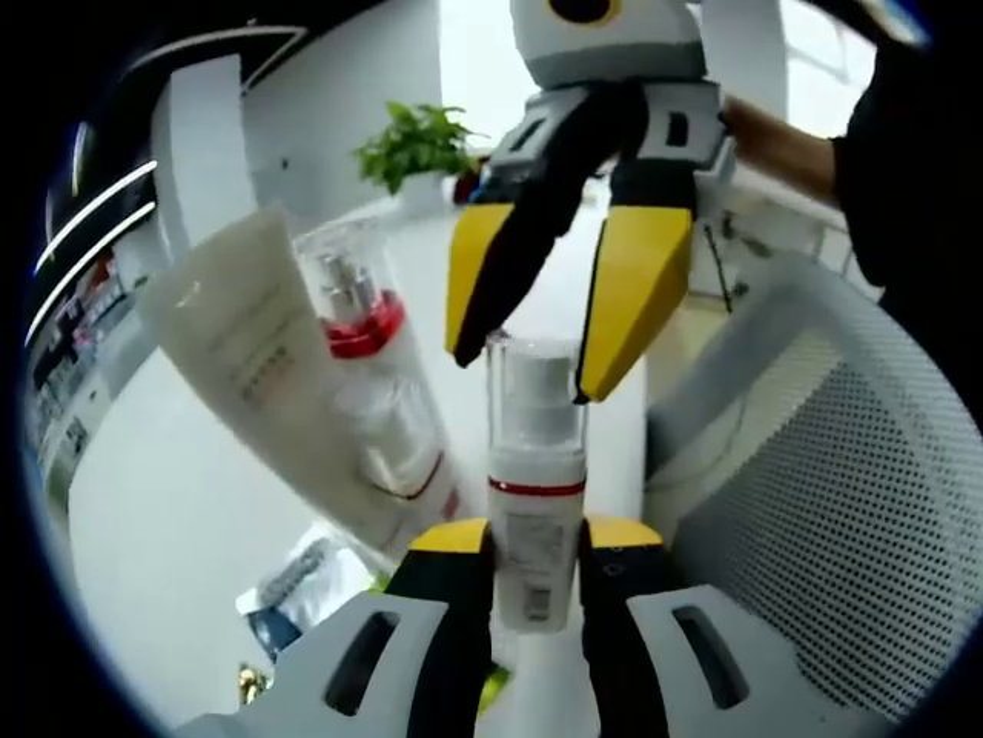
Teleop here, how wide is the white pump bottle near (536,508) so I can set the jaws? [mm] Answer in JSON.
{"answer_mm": 28}
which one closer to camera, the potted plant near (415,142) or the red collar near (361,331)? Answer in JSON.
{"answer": "red collar"}
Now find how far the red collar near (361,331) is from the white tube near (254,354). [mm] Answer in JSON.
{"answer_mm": 48}
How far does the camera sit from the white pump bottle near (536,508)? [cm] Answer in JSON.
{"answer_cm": 8.7}
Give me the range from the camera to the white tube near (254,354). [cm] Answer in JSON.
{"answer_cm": 7.1}
